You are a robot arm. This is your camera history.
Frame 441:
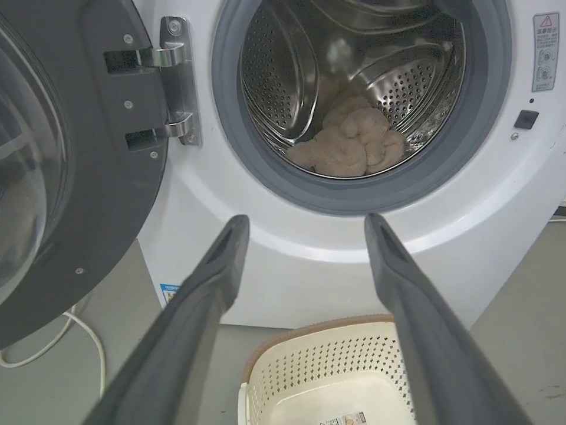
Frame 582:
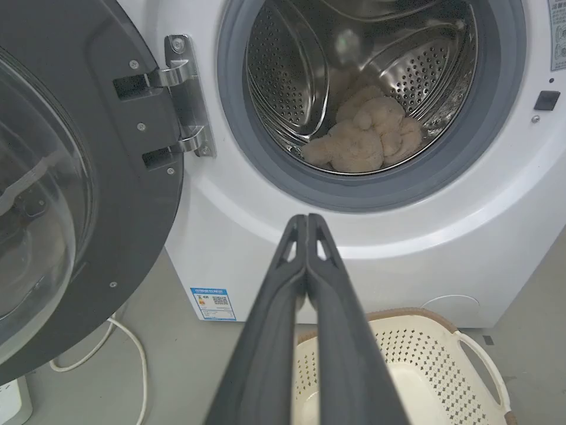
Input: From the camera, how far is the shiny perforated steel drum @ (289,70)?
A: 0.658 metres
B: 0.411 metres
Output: A
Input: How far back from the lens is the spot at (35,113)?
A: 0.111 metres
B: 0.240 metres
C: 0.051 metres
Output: B
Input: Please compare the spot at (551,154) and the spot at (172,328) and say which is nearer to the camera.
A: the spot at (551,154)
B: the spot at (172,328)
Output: A
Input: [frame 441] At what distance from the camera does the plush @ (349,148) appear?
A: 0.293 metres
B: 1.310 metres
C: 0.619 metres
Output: C
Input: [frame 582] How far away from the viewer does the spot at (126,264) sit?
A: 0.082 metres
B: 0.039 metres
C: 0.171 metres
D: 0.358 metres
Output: D
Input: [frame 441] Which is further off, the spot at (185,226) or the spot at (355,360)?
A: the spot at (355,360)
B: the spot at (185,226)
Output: A
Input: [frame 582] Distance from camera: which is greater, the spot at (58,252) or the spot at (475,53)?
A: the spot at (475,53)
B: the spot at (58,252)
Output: A
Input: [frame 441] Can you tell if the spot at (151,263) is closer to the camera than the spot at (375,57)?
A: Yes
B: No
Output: A
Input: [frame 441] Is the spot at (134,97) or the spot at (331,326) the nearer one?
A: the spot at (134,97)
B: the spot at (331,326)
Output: A
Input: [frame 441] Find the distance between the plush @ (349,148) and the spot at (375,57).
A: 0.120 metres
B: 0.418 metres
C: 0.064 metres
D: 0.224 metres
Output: D
